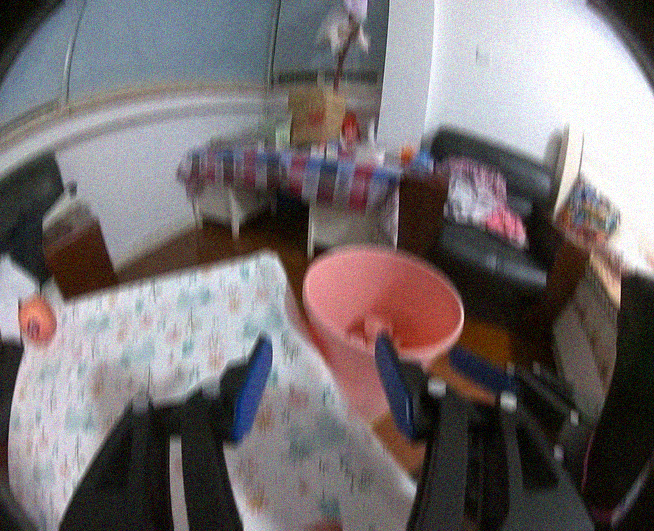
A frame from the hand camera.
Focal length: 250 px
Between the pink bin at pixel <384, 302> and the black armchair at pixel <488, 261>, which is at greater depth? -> black armchair
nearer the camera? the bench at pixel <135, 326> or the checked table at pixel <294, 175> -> bench
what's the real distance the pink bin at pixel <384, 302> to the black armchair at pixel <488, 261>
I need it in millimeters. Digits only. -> 671
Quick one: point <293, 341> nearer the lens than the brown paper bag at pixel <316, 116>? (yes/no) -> Yes
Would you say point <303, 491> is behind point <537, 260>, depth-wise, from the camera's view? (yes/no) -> No
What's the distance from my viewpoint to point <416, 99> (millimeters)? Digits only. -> 1150
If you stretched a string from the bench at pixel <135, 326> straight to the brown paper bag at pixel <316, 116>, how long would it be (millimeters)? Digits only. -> 1382
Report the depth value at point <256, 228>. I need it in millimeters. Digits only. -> 1593
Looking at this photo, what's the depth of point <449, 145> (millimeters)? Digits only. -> 1139
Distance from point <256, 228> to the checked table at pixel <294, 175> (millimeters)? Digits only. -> 617
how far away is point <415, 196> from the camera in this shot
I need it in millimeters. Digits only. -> 885
